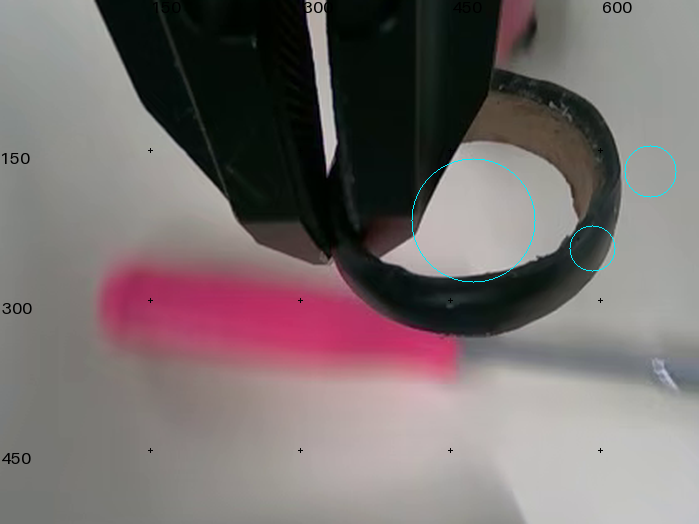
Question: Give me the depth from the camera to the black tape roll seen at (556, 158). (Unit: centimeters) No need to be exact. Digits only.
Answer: 9

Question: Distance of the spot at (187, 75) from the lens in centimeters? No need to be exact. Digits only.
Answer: 7

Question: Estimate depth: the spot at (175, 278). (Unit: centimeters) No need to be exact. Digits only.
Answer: 15

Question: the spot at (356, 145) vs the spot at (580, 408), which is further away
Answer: spot at (580, 408)

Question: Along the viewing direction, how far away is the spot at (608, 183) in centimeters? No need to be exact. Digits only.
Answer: 8

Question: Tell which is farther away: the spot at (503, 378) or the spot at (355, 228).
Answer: spot at (503, 378)

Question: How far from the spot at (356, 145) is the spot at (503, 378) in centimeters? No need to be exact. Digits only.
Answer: 9

